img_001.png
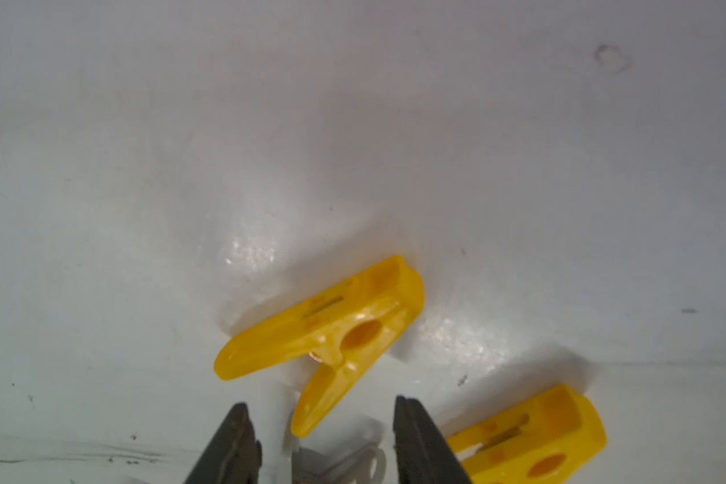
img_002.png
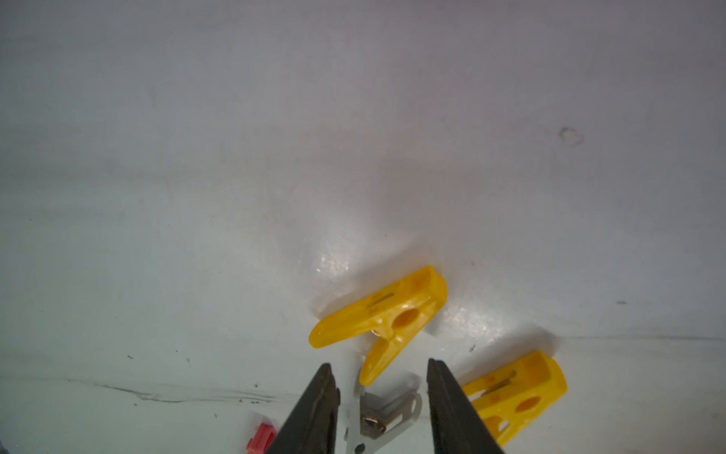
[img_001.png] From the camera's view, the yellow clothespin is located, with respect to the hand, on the right.
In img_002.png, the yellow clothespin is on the right.
